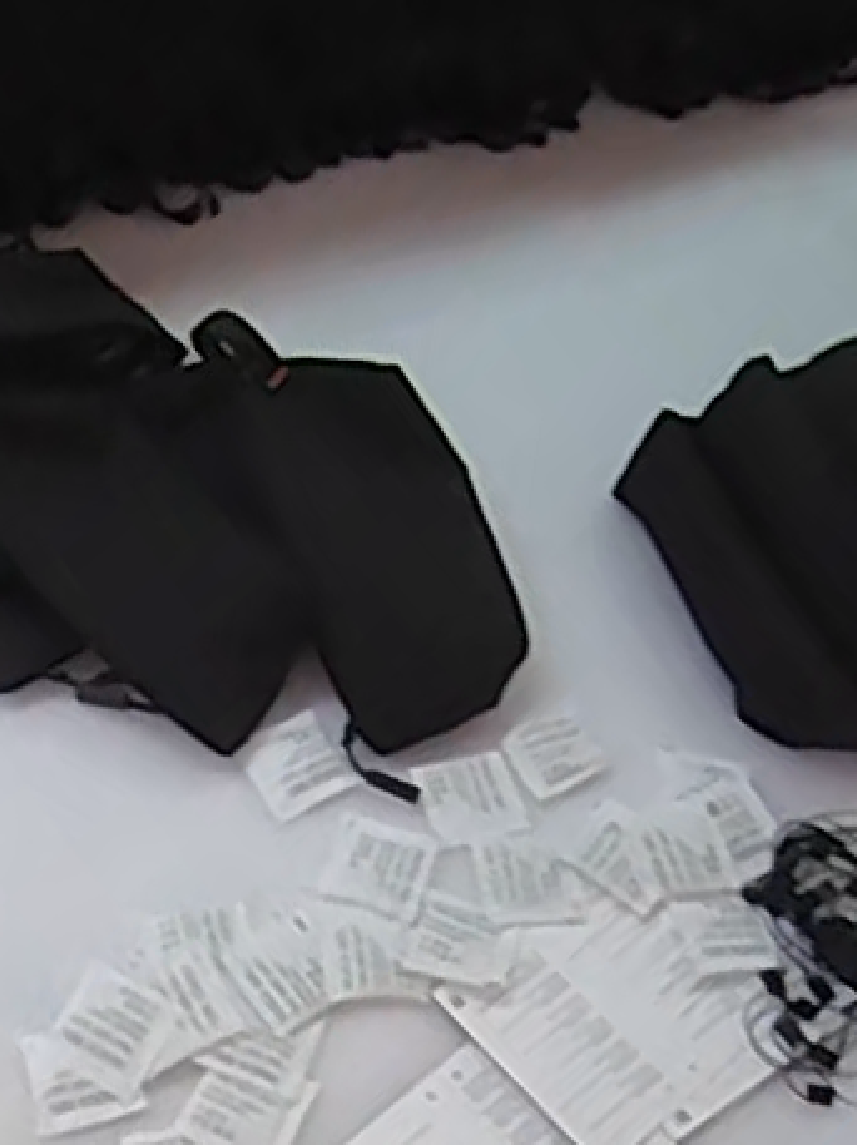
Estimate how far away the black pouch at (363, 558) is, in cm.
66.1
